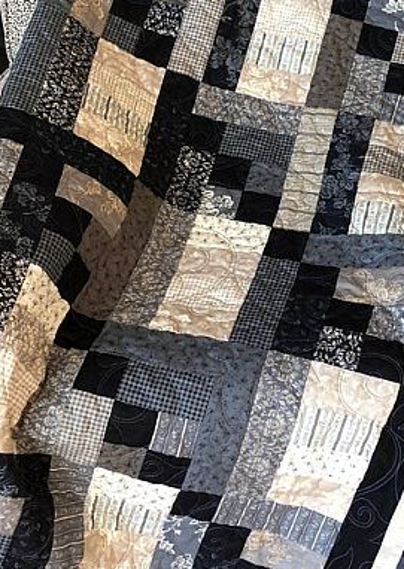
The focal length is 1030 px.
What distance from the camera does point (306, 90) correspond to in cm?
137

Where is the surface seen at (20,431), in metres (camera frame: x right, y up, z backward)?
(-0.20, -0.16, -1.14)

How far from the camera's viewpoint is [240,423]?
45.1 inches

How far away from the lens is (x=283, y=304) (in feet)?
4.00

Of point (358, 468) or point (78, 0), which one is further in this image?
point (78, 0)

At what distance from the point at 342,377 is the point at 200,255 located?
28 cm

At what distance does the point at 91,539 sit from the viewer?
1196 mm

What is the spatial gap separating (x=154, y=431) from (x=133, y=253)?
0.26m

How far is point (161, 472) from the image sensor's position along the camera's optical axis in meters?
1.16

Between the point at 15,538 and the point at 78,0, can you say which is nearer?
the point at 15,538

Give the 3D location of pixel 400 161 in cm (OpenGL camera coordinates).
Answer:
(25, 16, -131)

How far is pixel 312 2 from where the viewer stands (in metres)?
1.38

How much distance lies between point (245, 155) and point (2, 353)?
0.45m

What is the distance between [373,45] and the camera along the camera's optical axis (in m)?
1.37

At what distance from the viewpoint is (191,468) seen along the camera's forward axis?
45.6 inches

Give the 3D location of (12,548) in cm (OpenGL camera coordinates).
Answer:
(-21, -29, -115)

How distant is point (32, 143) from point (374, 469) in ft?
1.82

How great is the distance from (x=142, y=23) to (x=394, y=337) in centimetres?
56

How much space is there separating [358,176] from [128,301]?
13.2 inches

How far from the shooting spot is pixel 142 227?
4.37 ft

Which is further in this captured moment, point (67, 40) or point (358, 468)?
point (67, 40)
